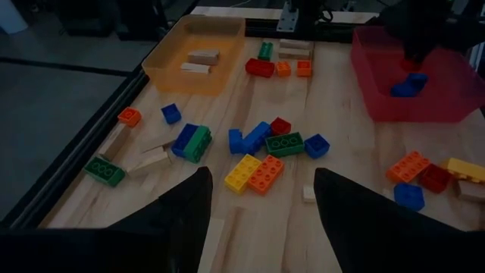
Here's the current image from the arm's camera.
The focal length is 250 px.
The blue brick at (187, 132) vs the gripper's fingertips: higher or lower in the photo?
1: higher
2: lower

1

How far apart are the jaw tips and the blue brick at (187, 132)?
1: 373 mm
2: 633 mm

1

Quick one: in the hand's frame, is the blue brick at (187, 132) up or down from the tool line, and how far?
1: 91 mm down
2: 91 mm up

1

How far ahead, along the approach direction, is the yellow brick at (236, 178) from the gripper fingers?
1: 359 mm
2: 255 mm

2

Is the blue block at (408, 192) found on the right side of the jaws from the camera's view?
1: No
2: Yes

2

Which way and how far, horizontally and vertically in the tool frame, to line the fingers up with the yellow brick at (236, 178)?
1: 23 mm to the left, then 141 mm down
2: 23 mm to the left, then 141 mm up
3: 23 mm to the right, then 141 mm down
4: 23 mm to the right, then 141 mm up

1

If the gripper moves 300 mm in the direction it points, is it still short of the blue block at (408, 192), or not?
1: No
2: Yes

1

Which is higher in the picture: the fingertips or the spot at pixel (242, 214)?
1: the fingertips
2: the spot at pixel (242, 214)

1

